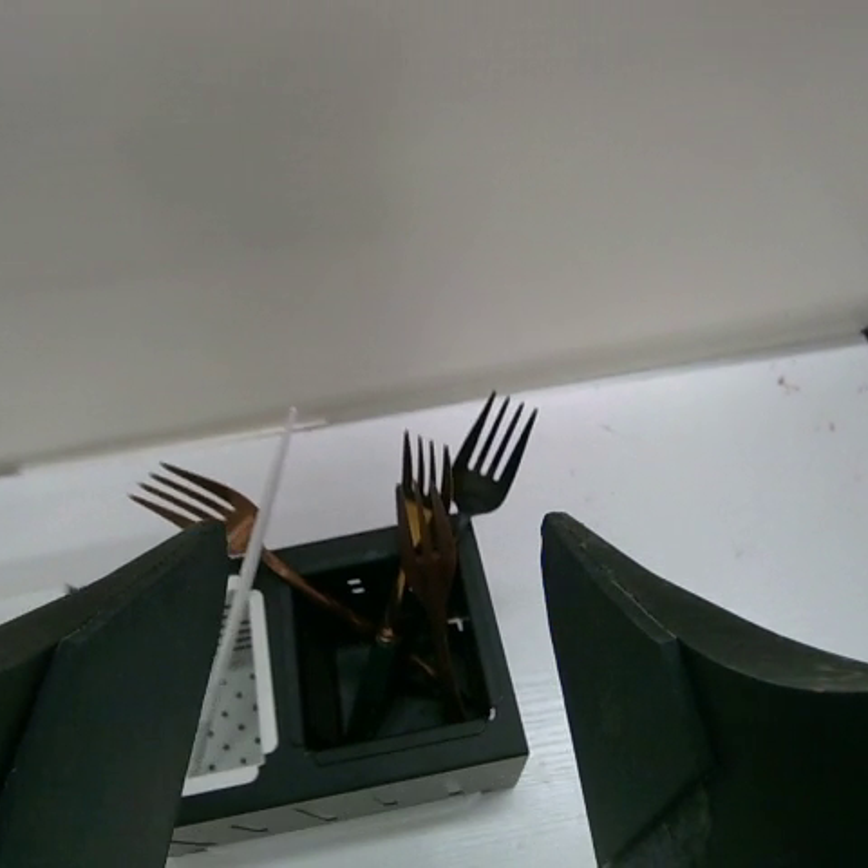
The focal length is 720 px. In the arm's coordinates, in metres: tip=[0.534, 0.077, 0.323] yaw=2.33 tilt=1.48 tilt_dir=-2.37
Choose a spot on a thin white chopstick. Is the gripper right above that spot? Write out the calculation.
Thin white chopstick: pixel (254, 550)
Going straight down, the gripper lands at: (434, 720)
Offset right in the image ≈ -0.073 m
Offset up in the image ≈ 0.065 m
Image right, in the arm's axes = (cos(yaw), sin(yaw)) = (cos(2.33), sin(2.33)) = (-0.688, 0.725)
Image up, in the arm's axes = (-sin(yaw), cos(yaw)) = (-0.725, -0.688)
Move = offset right × image right + offset up × image up = -0.073 × (-0.688, 0.725) + 0.065 × (-0.725, -0.688) = (0.003, -0.098) m
Goal = tip + move = (0.534, 0.077) + (0.003, -0.098) = (0.537, -0.021) m
Length of the move = √(0.003² + (-0.098)²) = 0.098 m
Lined up (within 0.02 m)? 0.098 ≥ 0.02, so no
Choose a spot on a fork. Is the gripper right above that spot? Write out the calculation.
Fork: pixel (480, 487)
Going straight down, the gripper lands at: (434, 720)
Offset right in the image ≈ 0.024 m
Offset up in the image ≈ 0.090 m
Image right, in the arm's axes = (cos(yaw), sin(yaw)) = (cos(2.33), sin(2.33)) = (-0.688, 0.725)
Image up, in the arm's axes = (-sin(yaw), cos(yaw)) = (-0.725, -0.688)
Move = offset right × image right + offset up × image up = 0.024 × (-0.688, 0.725) + 0.090 × (-0.725, -0.688) = (-0.082, -0.045) m
Goal = tip + move = (0.534, 0.077) + (-0.082, -0.045) = (0.452, 0.032) m
Length of the move = √((-0.082)² + (-0.045)²) = 0.094 m
Lined up (within 0.02 m)? 0.094 ≥ 0.02, so no
